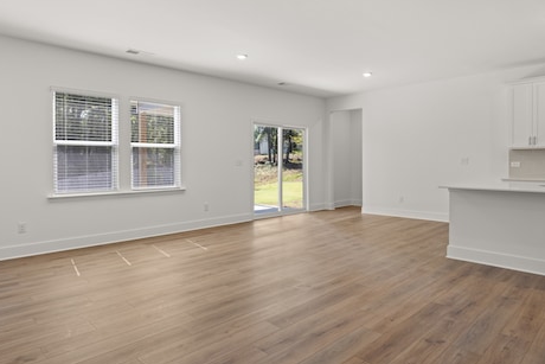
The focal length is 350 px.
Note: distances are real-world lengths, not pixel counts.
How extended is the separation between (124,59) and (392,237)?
16.5 feet

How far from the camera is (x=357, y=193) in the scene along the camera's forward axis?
9.98 m

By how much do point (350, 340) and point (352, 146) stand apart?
801 cm

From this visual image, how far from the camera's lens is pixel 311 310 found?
9.66ft

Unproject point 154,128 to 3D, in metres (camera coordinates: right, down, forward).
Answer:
(-1.97, -0.89, 5.81)

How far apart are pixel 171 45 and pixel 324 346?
13.6ft

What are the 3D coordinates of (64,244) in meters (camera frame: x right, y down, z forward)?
(-2.89, 0.87, 4.84)

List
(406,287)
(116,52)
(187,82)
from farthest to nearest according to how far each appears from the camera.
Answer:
(187,82)
(116,52)
(406,287)

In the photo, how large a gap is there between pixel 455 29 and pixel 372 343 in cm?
380

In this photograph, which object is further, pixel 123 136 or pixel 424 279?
pixel 123 136

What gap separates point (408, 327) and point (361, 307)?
424 millimetres

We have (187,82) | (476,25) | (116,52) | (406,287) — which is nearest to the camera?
(406,287)

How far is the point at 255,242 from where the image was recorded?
17.7ft

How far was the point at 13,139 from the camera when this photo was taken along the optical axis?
4.38 m

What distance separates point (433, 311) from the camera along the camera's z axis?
2.95m

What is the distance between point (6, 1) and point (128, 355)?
11.5ft

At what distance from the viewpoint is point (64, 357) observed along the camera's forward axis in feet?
7.22

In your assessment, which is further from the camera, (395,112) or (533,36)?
(395,112)

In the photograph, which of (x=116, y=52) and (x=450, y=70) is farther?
(x=450, y=70)

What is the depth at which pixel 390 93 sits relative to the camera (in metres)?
7.90

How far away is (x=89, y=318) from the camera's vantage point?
2759mm

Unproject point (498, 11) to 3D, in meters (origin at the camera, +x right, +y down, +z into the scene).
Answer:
(2.38, -1.81, 3.78)

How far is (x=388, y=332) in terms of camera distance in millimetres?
2580
